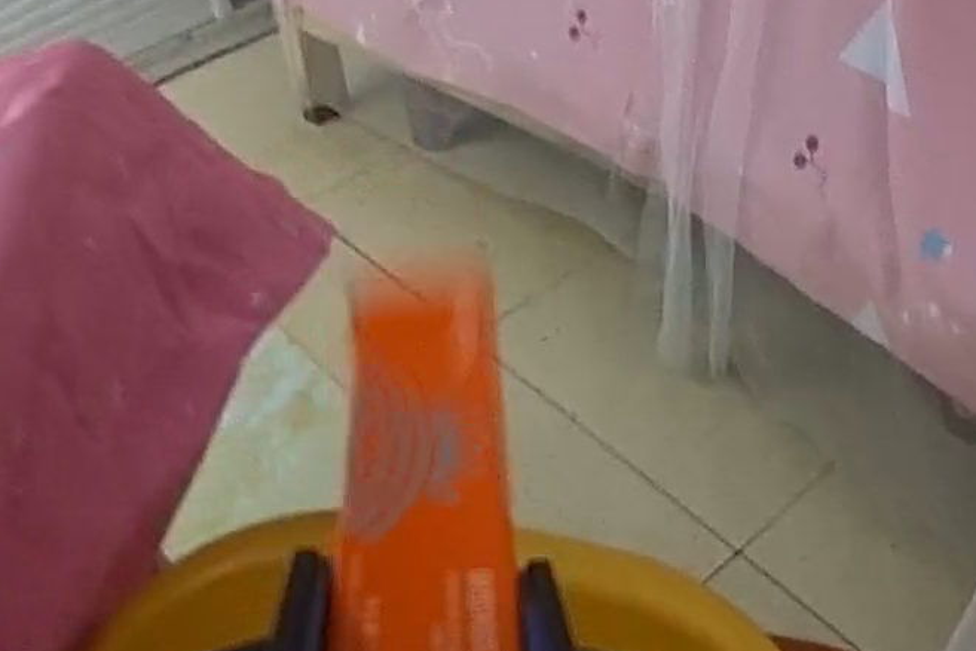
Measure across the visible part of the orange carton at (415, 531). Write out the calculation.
True size ~ 2.2 cm
Endpoints: (339, 531), (513, 531)
Size in pixels = 513 - 339 = 174 px
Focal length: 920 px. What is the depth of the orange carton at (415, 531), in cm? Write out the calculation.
Distance from the camera = focal length * true size / size in pixels = 920 * 2.2 / 174 = 11.6 cm
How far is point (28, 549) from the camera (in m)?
0.20
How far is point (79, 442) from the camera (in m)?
0.24
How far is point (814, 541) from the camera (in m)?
0.96
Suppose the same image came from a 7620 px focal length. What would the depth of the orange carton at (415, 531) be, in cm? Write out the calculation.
Distance from the camera = focal length * true size / size in pixels = 7620 * 2.2 / 174 = 96.3 cm
